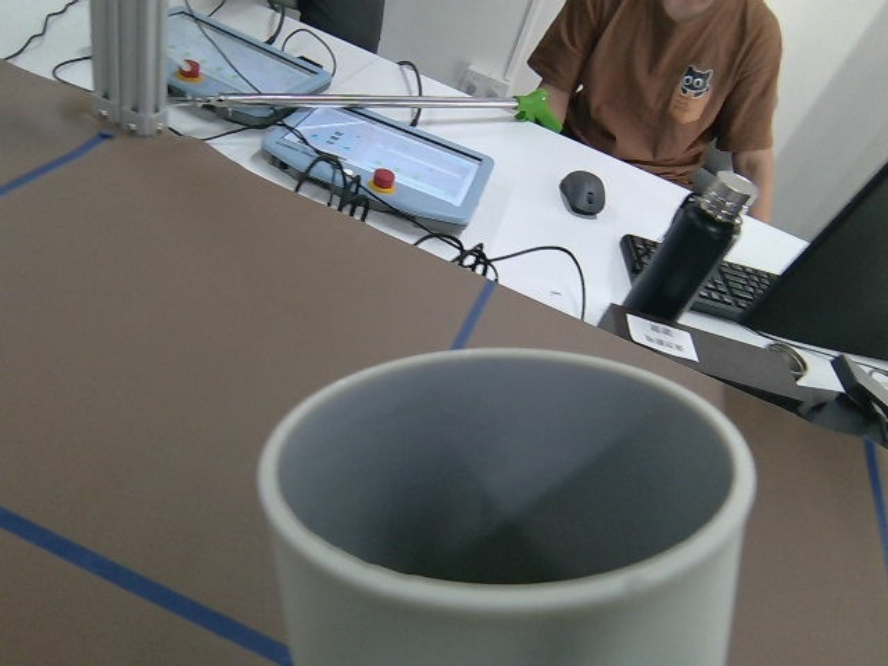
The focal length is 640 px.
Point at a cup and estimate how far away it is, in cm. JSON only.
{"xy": [476, 507], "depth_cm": 19.4}
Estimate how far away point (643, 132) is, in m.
1.481
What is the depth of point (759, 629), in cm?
44.1
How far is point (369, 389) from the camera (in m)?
0.168
